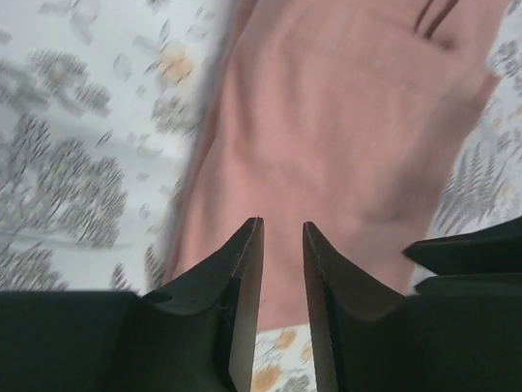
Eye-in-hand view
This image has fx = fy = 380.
Which thirds line could the wrinkled pink cloth seen at (356, 87) reach without crossing the centre of the frame: right or left?
A: left
B: right
B
If this photo were printed and then turned round through a full circle, which side would the floral cloth seen at (101, 50) be on, left or right?
A: right
B: left
B
